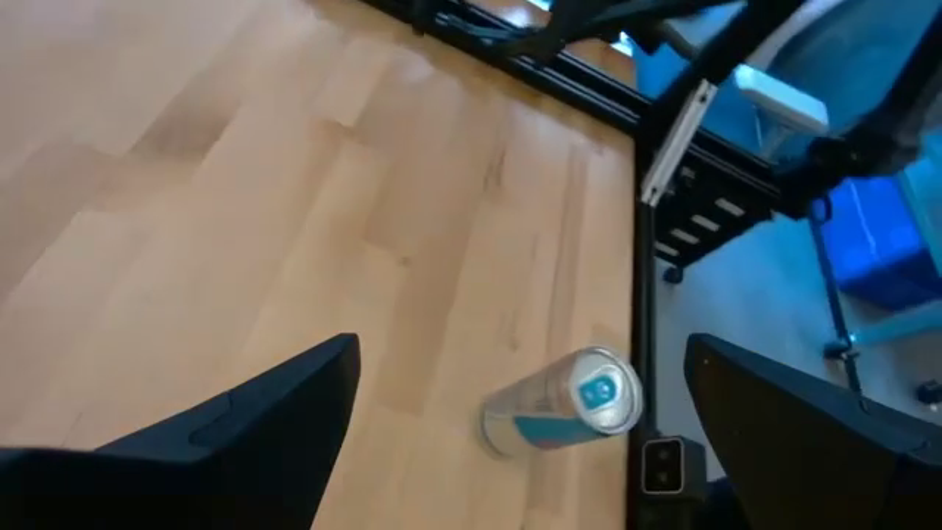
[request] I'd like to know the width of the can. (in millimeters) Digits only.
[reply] 49
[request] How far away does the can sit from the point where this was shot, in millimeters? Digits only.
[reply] 271
